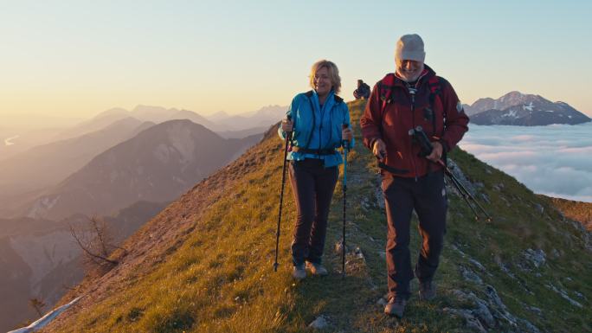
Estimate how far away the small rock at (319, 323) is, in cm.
657.8
